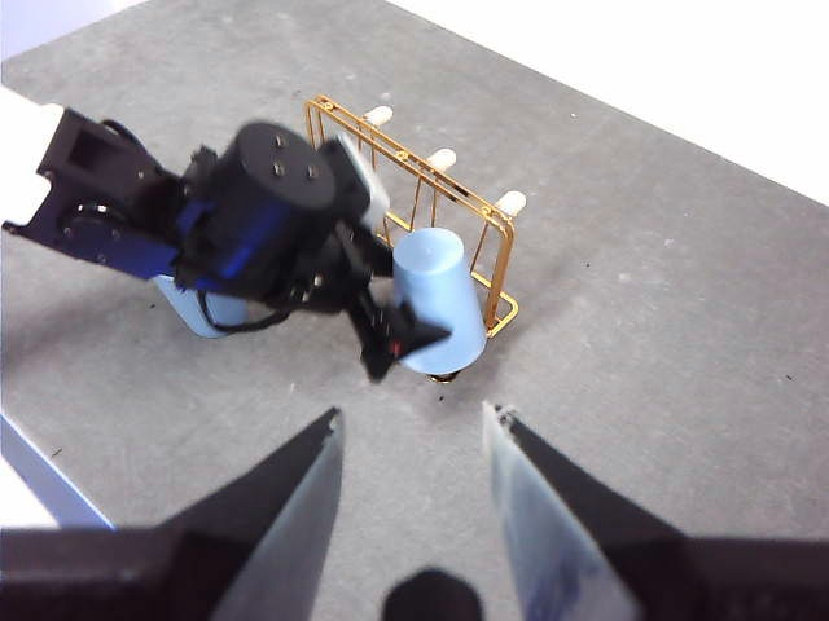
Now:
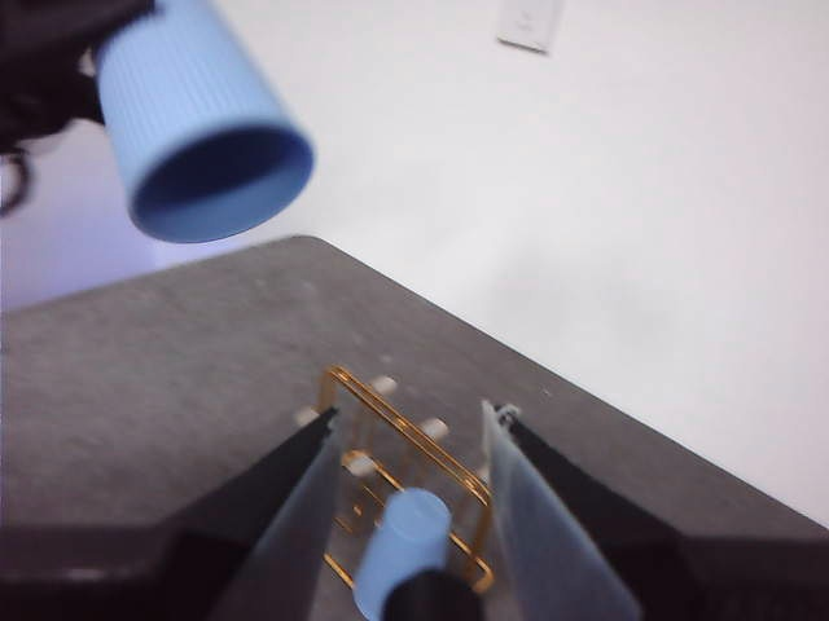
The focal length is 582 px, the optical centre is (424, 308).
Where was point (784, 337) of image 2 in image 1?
out of view
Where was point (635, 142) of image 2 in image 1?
out of view
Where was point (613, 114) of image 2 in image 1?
out of view
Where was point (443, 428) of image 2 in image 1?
[452, 157]
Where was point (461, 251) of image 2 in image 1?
out of view
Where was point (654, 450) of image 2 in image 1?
[693, 165]
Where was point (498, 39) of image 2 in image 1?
out of view
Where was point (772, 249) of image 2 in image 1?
out of view
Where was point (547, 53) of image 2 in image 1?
out of view
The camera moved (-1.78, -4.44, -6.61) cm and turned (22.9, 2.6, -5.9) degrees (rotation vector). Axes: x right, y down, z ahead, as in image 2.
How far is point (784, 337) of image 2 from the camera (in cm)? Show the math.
Same point in image 1: out of view, so can't triangulate
Depth by eye: about 74.2 cm
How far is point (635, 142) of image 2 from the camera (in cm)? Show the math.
Same point in image 1: out of view, so can't triangulate
Depth by eye: about 78.5 cm
